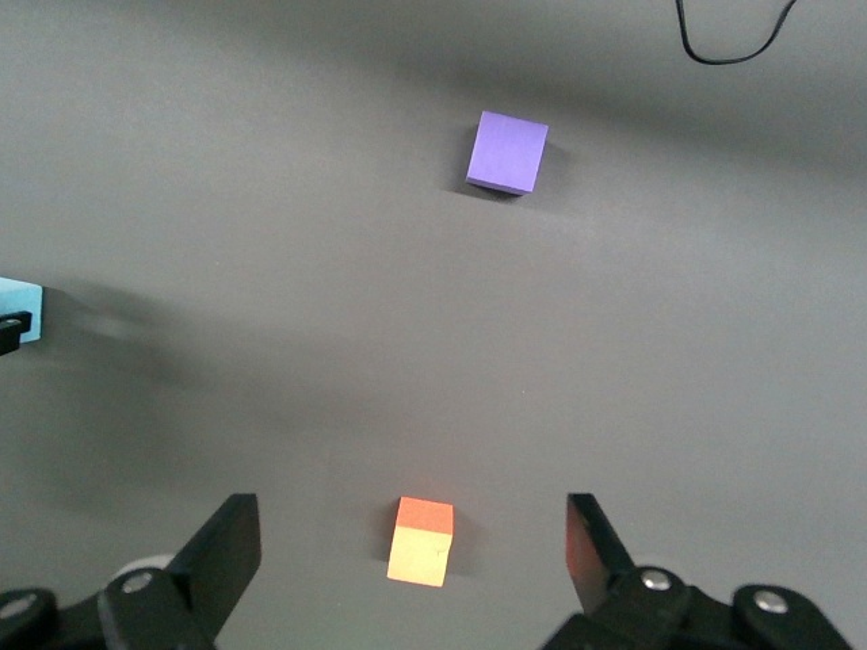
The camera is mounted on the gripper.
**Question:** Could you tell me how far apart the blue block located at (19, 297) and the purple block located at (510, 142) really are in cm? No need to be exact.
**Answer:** Approximately 51 cm

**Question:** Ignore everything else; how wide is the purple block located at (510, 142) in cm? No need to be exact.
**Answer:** Approximately 6 cm

